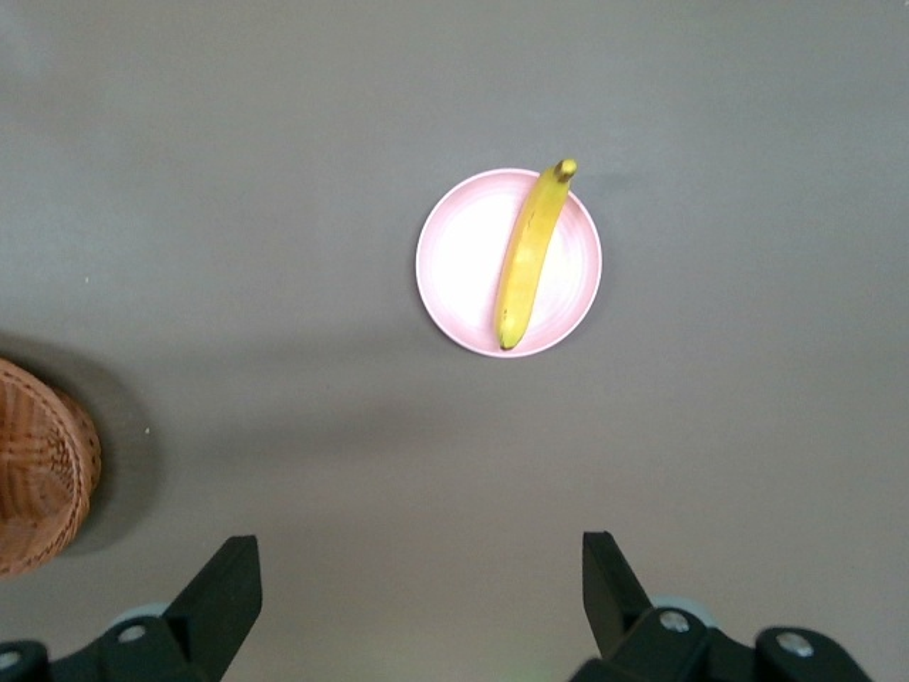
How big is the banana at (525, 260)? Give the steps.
Physical size ≈ 17.8 cm
Edge pixels: (500, 343), (554, 167)
Apparent size = √((554 − 500)² + (343 − 167)²) = 184 px
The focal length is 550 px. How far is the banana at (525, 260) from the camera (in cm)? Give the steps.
Depth = focal length × physical size / apparent size = 550 × 17.8 / 184 = 53.2 cm
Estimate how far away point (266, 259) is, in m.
0.595
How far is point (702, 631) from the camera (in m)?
0.101
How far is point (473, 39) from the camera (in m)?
0.566
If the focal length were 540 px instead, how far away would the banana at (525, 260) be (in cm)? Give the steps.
Depth = focal length × physical size / apparent size = 540 × 17.8 / 184 = 52.2 cm
